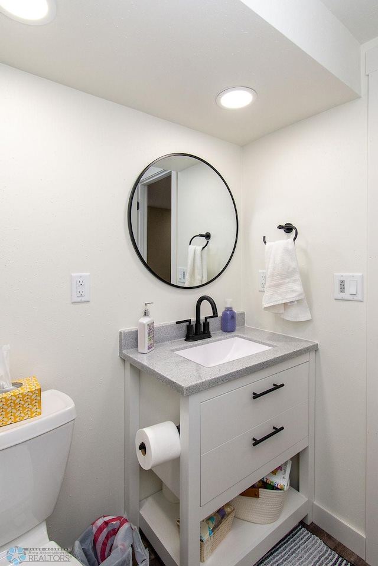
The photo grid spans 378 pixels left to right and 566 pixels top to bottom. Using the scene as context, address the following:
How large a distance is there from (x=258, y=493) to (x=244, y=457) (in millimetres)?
337

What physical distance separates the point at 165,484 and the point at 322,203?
1536 millimetres

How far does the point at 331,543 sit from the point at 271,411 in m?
0.74

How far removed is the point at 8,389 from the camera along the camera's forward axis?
3.24ft

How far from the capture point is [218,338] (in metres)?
1.63

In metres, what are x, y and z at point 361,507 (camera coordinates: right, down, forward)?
(0.78, 1.02, 1.35)

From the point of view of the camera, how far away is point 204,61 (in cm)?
111

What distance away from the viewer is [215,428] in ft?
3.59

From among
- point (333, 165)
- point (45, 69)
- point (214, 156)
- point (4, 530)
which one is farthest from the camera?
point (214, 156)

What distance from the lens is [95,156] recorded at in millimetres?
1323

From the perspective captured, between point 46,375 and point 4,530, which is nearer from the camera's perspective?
point 4,530

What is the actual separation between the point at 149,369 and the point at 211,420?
305 millimetres

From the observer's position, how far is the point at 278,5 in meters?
0.98

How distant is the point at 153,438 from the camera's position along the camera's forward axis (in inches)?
41.1

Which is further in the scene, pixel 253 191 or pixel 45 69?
pixel 253 191

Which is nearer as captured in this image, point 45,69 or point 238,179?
point 45,69

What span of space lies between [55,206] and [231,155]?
113 cm

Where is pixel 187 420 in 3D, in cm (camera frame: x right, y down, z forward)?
(-1, 47, 103)

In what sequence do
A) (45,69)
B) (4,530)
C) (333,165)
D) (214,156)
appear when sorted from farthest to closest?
(214,156) → (333,165) → (45,69) → (4,530)

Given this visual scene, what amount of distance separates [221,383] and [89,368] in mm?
609

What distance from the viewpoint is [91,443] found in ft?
4.37

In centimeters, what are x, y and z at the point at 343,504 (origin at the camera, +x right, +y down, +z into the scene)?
(73, 105, 141)

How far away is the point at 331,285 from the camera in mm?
1452
